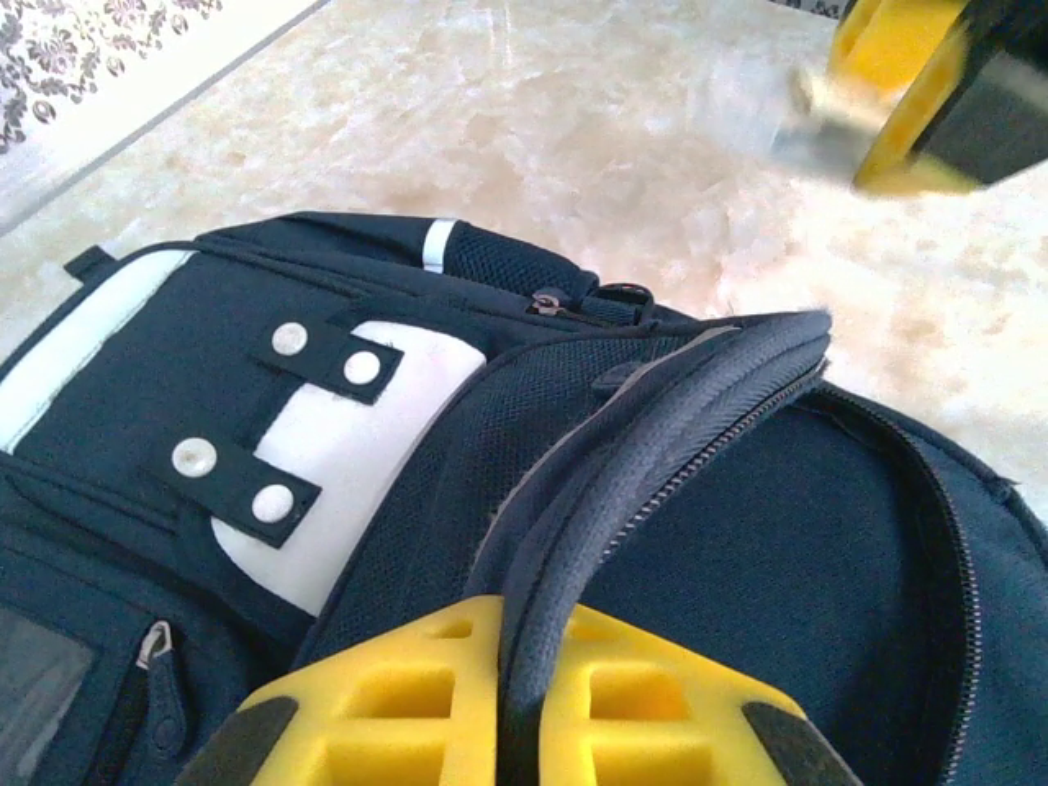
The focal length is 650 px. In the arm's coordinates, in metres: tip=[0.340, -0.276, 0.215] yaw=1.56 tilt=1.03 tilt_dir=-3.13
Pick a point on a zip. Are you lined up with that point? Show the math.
Zip: at (151, 700)
Spot straight below the gripper: (518, 633)
Error right in the image ≈ -0.113 m
Error up in the image ≈ 0.005 m (measured parallel to the ground, though from here the point appears below the landing spot)
Image right, in the arm's axes = (cos(yaw), sin(yaw)) = (cos(1.56), sin(1.56)) = (0.011, 1.000)
Image up, in the arm's axes = (-sin(yaw), cos(yaw)) = (-1.000, 0.011)
Move = error right × image right + error up × image up = -0.113 × (0.011, 1.000) + 0.005 × (-1.000, 0.011) = (-0.006, -0.113) m
Target = tip + move = (0.340, -0.276) + (-0.006, -0.113) = (0.334, -0.389) m
Length of the move = √((-0.006)² + (-0.113)²) = 0.113 m
Lined up (within 0.02 m)? 0.113 ≥ 0.02, so no
